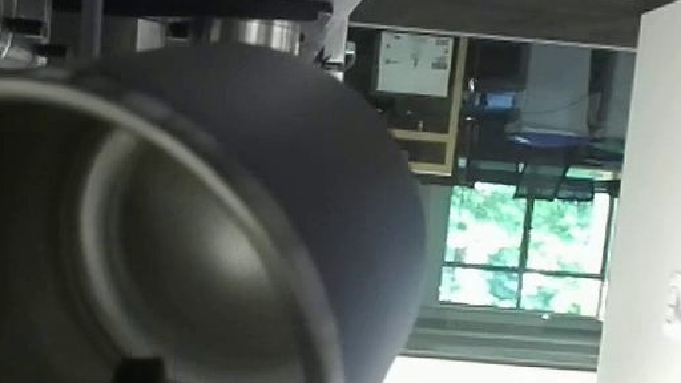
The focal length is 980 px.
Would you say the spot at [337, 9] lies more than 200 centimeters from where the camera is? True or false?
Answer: False.
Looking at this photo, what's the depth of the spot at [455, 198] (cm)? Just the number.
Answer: 516.9
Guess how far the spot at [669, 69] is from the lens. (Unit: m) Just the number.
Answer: 4.452
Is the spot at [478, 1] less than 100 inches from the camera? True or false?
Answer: False.
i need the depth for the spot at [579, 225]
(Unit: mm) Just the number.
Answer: 5090
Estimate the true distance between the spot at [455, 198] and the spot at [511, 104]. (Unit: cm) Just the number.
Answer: 54.7
